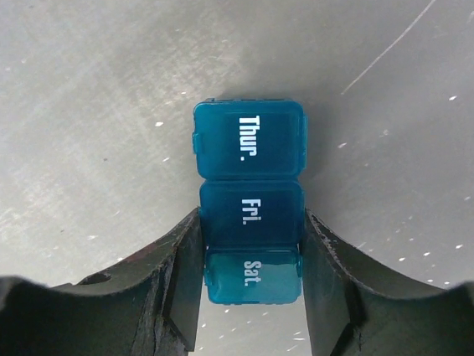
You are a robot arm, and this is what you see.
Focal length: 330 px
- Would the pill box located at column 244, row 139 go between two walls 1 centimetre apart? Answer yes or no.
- No.
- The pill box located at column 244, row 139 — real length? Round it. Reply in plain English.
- Probably 4 centimetres.
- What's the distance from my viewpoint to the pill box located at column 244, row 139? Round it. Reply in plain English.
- About 12 centimetres from the camera.
